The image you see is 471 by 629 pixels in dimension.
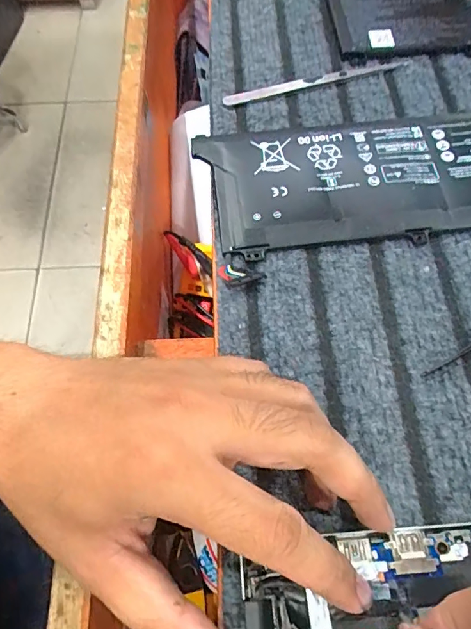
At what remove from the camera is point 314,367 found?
0.744 ft

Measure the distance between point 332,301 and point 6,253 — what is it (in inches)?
45.06

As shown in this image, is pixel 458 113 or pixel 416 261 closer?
pixel 416 261

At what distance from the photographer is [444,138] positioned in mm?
284

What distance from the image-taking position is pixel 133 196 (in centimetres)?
27.9

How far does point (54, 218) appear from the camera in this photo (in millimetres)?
1204

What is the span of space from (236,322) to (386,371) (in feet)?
0.263

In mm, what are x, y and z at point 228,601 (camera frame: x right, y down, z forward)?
(-3, 117, 184)

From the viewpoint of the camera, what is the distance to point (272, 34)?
34.3 cm

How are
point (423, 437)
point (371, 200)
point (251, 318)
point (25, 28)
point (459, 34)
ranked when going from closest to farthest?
point (423, 437)
point (251, 318)
point (371, 200)
point (459, 34)
point (25, 28)

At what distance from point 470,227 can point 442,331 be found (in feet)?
0.232

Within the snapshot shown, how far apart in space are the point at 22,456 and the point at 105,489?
39 mm

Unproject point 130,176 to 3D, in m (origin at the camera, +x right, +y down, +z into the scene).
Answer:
(-0.066, -0.087, 0.283)

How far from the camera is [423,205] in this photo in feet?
0.860

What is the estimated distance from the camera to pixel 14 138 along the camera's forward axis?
137.6cm

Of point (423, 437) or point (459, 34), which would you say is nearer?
point (423, 437)

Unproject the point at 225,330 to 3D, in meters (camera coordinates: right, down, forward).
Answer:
(-0.005, 0.009, 0.236)

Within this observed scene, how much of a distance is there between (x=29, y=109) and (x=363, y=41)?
1415mm

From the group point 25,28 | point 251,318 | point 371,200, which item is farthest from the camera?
point 25,28

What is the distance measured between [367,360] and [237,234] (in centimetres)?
9.9

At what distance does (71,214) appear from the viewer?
121.2cm

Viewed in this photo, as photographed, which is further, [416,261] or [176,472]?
[416,261]

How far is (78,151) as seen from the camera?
4.313 feet
